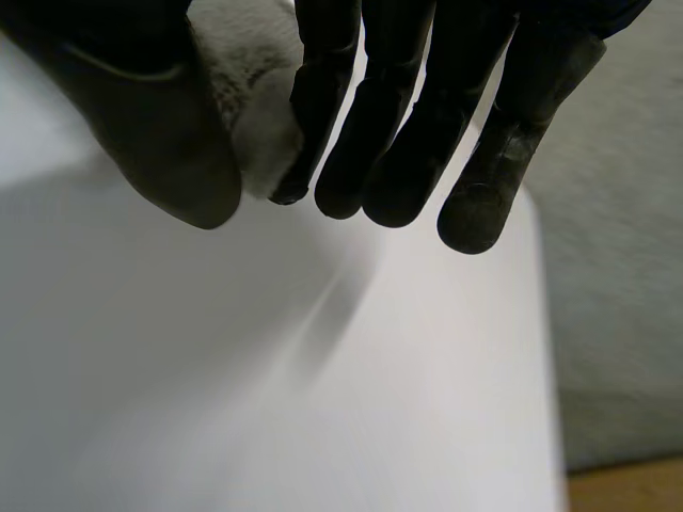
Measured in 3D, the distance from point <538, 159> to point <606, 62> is 0.137 metres.
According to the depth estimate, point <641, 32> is 0.485 metres from the camera.
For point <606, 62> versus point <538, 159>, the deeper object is point <538, 159>.
